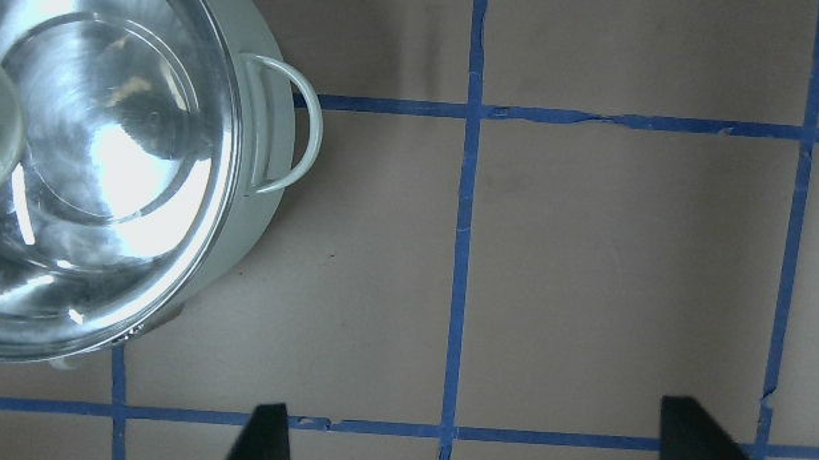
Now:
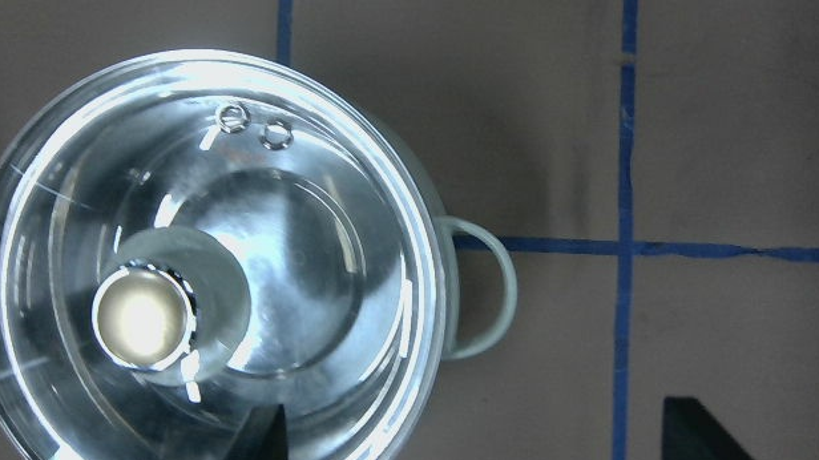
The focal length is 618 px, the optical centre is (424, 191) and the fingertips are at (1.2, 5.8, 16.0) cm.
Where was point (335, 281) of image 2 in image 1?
[166, 117]
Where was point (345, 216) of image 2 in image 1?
[169, 52]
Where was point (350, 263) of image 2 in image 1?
[181, 101]
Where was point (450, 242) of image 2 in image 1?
[258, 80]
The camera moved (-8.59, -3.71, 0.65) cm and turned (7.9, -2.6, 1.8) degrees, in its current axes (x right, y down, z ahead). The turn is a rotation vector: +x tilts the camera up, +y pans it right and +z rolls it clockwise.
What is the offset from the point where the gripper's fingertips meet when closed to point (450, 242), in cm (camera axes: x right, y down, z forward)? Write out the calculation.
In image 1: (258, 80)
Lens distortion: small
With the camera's turn undone = (258, 80) rotated by (-7.9, 2.6, -1.8) degrees = (288, 172)
Shift in x = 288 − 450 = -162 px
Pixels from centre = 288 − 424 = -136 px
Depth = (focal length × move right − pixels from centre × move ahead) / shift = (618 × (-8.59) − (-136) × 0.65) / (-162) = (-5308.62 − (-88.4)) / (-162) = -5220.22 / (-162) = 32.2 cm
Right of the camera = (x − centre x) × depth / focal length = (450 − 424) × 32.2 / 618 = 1.4 cm
Down from the camera = (y − centre y) × depth / focal length = (242 − 191) × 32.2 / 618 = 2.7 cm
Offset = (right, down, depth) − fingertips = (1.4, 2.7, 32.2) − (1.2, 5.8, 16.0) = (0.2, -3.1, 16.2) cm
Would closing now pinch that exact spot? no
